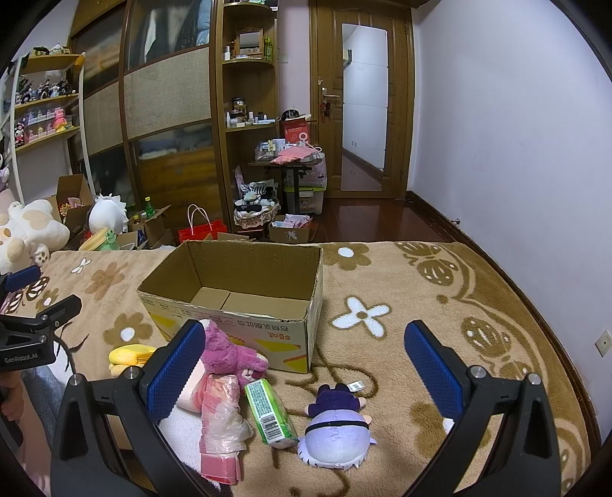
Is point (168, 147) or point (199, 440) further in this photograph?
point (168, 147)

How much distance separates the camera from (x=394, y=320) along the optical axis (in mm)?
342

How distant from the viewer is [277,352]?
26.2 cm

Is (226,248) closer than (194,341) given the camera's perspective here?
No

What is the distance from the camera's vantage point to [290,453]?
0.194m

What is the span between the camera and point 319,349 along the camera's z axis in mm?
316

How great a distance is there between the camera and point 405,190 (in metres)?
2.079

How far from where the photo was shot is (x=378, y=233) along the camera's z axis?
5.197ft

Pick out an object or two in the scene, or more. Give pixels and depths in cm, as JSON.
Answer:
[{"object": "purple plush doll", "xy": [337, 432], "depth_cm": 17.8}, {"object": "yellow plush", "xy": [128, 356], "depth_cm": 20.5}, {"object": "green tissue pack", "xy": [270, 413], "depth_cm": 19.5}, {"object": "pink plush bear", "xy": [230, 354], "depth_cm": 23.0}, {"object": "pink wrapped pack", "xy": [220, 421], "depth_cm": 19.0}, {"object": "door", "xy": [363, 103], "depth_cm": 167.4}]

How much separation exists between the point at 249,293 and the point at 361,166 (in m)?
1.897

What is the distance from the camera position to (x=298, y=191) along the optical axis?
140.4 centimetres

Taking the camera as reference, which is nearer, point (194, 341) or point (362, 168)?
point (194, 341)

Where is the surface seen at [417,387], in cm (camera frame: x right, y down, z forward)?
(14.6, 17.4, 24.7)

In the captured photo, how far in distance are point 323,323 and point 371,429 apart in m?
0.181

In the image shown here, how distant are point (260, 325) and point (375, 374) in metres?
0.168

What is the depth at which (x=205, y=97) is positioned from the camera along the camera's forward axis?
3.451 feet

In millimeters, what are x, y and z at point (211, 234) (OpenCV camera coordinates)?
(-414, -85, 989)

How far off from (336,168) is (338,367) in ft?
6.172
